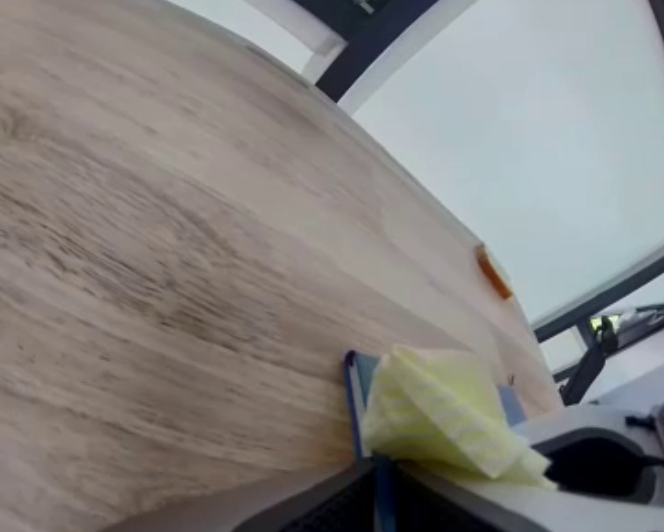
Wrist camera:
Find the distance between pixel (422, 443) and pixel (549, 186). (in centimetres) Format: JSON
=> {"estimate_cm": 118.5}
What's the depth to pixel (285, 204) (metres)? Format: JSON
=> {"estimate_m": 0.184}
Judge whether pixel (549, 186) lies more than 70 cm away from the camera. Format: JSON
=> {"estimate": true}
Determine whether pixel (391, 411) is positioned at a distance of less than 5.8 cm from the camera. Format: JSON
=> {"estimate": false}
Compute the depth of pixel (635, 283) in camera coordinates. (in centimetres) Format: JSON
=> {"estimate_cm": 101.1}
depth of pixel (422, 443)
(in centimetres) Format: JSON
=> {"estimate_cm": 8.4}
